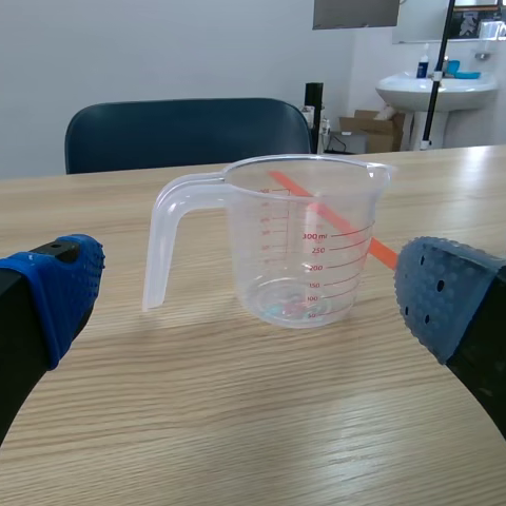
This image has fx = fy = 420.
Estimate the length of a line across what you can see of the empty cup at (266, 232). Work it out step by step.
Real span ≈ 10.4 cm
Edges: (256, 316), (276, 155)
Span in pixels = √((276 - 256)² + (316 - 155)²) = 162 px
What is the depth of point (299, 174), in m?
0.265
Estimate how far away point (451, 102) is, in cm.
214.3
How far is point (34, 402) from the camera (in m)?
0.194
